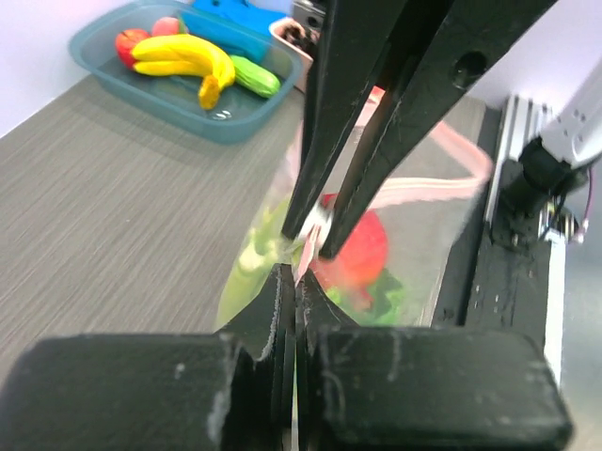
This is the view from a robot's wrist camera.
viewer distance to the point at (330, 30) = 4.0 in.
the point at (312, 309) vs the point at (117, 149) closest = The point at (312, 309).
distance camera to the point at (203, 172) = 22.8 in.
distance to the point at (38, 302) minus distance to the point at (364, 38) = 13.4 in.
